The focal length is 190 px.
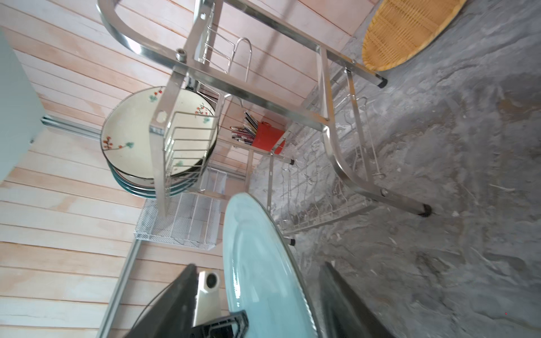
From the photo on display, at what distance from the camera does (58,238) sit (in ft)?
2.233

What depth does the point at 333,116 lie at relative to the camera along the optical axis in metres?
0.240

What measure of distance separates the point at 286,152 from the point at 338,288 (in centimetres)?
60.9

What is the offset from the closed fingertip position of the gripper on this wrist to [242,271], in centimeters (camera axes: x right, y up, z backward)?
(-1.8, -7.9, -15.2)

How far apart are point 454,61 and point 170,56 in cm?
36.0

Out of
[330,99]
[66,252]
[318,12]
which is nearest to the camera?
[330,99]

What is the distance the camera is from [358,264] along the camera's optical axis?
0.312 m

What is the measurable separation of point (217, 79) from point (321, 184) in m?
0.348

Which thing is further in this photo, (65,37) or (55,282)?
(55,282)

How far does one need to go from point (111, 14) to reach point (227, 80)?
0.370 ft

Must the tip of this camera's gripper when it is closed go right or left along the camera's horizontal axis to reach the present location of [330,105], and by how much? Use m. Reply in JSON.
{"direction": "right", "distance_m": 0.096}

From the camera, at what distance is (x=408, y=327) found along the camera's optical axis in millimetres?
230

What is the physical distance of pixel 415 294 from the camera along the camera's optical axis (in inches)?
9.13

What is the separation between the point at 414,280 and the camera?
237 millimetres

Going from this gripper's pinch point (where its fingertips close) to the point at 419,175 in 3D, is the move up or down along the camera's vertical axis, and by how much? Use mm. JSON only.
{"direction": "up", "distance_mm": 38}

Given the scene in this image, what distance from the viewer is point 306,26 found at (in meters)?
0.509

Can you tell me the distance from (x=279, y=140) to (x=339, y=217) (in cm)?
36.2

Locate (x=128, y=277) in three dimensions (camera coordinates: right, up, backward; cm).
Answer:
(-47.8, -39.0, -70.6)

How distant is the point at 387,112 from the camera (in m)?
0.335

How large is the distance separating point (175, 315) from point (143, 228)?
2.518ft

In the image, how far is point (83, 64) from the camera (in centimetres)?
65.4

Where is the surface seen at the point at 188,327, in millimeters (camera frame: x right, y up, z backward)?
(-25, -54, -68)

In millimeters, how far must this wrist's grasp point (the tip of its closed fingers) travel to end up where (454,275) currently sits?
250

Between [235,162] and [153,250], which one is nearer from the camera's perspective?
[153,250]

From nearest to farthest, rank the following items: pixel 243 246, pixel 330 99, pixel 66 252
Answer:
1. pixel 243 246
2. pixel 330 99
3. pixel 66 252

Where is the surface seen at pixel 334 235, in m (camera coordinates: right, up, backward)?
(0.153, -0.129, -0.374)
